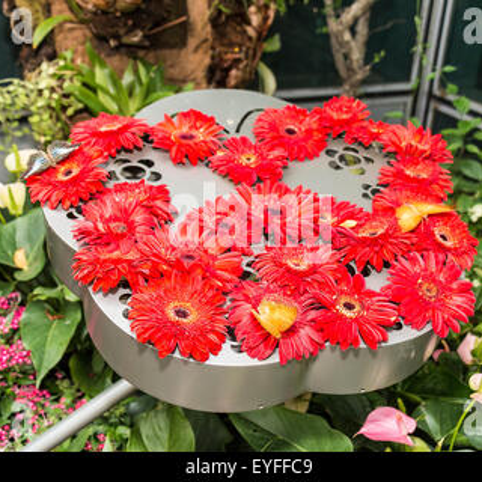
The heart-shaped flower arrangement — real length (m)? Answer in a sentence.
The maximum extent of the heart-shaped flower arrangement is roughly 0.423 m.

What length does the red gerbera flower at pixel 190,259 have (m)? Answer in a sentence.
End to end, the red gerbera flower at pixel 190,259 spans about 0.095 m.

